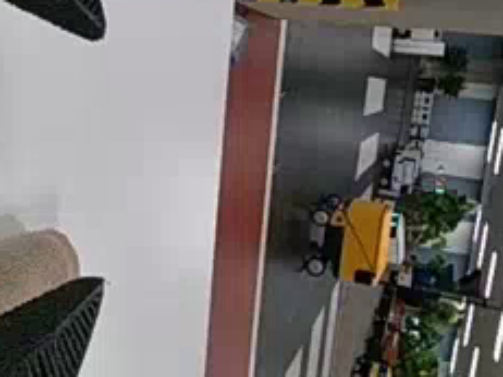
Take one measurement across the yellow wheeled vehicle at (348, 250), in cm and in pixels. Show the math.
Real span ≈ 72.9 cm
Opposite edges: (344, 279), (355, 201)
Span in pixels = √((355 - 344)² + (279 - 201)²) = 79 px
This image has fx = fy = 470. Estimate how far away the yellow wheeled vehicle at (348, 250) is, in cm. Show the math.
Distance from the camera = focal length · real span / span in pixels = 470 · 72.9 / 79 = 433.7 cm
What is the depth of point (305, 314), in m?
5.02
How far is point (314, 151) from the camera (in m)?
4.46
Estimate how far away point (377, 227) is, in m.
4.33
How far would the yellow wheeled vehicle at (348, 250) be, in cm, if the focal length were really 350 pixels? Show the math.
Distance from the camera = focal length · real span / span in pixels = 350 · 72.9 / 79 = 323.0 cm
